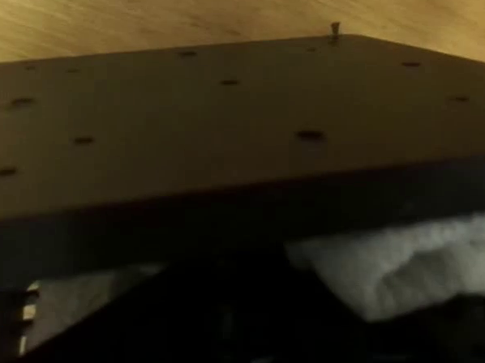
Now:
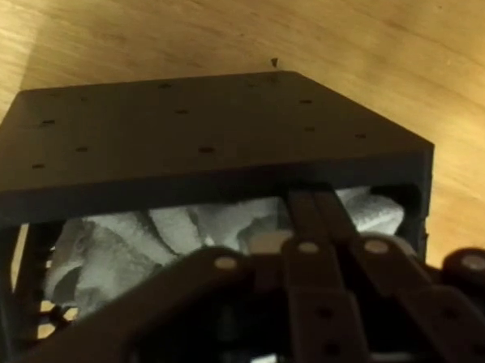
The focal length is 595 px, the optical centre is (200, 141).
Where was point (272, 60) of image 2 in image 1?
[333, 25]
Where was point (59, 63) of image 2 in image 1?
[44, 30]
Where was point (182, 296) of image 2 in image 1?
on the gripper
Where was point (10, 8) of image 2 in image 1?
out of view
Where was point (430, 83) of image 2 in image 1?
out of view
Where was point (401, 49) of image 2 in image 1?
out of view
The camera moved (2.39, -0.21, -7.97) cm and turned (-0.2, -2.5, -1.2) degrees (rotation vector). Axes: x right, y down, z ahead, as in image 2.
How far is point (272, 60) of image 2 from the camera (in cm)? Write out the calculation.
Match in image 1: (333, 25)
Lens distortion: small
Corrected for the turn = (333, 25) rotated by (0.2, 2.5, 1.2) degrees = (363, 25)
Disparity in x = 363 - 272 = 91 px
Pixels from centre = 363 - 200 = 163 px
Depth = (focal length × move right - pixels from centre × move ahead) / disparity = (595 × 2.39 - 163 × (-7.97)) / 91 = (1422.05 - (-1299.11)) / 91 = 2721.16 / 91 = 29.9 cm
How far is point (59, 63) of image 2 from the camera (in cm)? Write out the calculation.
Match in image 1: (44, 30)
Lens distortion: small
Corrected for the turn = (44, 30) rotated by (0.2, 2.5, 1.2) degrees = (74, 26)
Disparity in y = 26 - 63 = -37 px
Pixels from centre = 26 - 141 = -115 px
Depth = (focal length × move down - pixels from centre × move ahead) / disparity = (595 × (-0.21) - (-115) × (-7.97)) / (-37) = (-124.95 - 916.55) / (-37) = -1041.5 / (-37) = 28.1 cm
